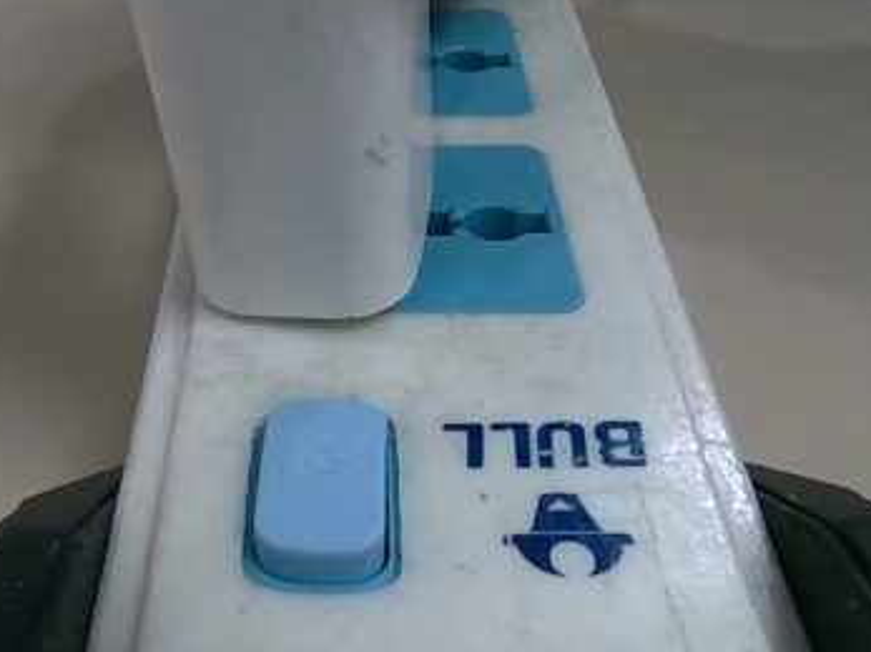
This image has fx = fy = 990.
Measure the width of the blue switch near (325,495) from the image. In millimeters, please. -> around 12 millimeters
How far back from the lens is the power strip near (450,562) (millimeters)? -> around 80 millimeters
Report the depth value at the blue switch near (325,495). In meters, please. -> around 0.08 meters
